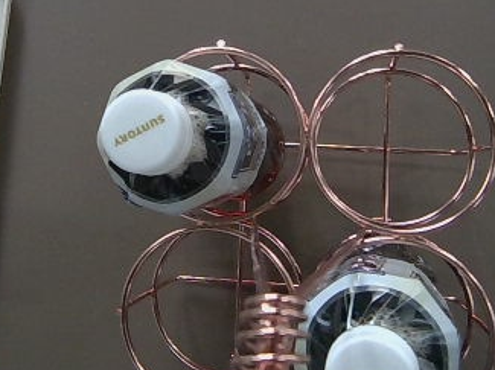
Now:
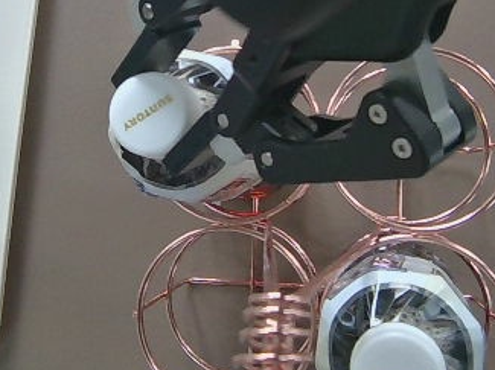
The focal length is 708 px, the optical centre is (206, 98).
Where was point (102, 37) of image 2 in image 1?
[69, 71]
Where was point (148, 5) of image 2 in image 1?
moved
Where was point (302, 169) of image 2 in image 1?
moved
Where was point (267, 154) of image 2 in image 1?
moved
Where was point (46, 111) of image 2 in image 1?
[14, 145]
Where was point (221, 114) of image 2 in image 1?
moved
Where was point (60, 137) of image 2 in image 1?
[27, 170]
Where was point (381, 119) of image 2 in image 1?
moved
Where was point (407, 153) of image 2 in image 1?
moved
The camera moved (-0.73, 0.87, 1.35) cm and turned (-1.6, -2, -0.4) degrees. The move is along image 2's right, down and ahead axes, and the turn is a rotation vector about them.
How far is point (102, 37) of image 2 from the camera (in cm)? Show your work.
Match in image 1: (69, 71)
Lens distortion: small
Corrected for the turn = (69, 71) rotated by (1.6, 2, 0.4) degrees = (95, 51)
Parallax in y = 51 - 37 = 14 px
Pixels from centre = 51 - 98 = -47 px
Depth = (focal length * move down - pixels from centre * move ahead) / parallax = (708 * 0.87 - (-47) * 1.35) / 14 = (615.96 - (-63.45)) / 14 = 679.41 / 14 = 48.5 cm
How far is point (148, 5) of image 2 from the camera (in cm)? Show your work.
Match in image 1: it moved, so can't triangulate
Estimated depth ~ 25.3 cm
